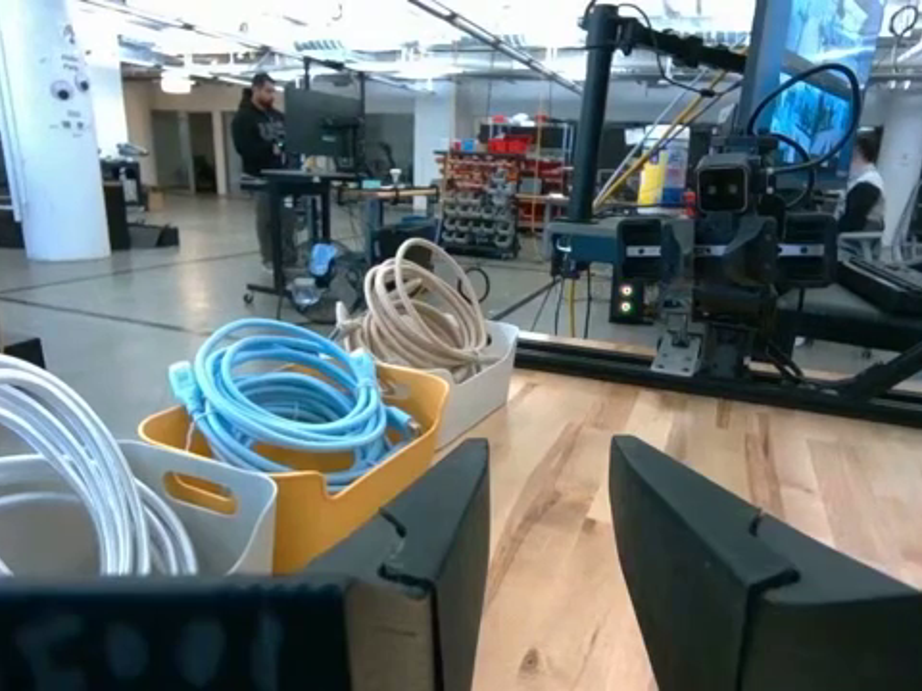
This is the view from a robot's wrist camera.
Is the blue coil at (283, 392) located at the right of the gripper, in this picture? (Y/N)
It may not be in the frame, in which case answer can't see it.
N

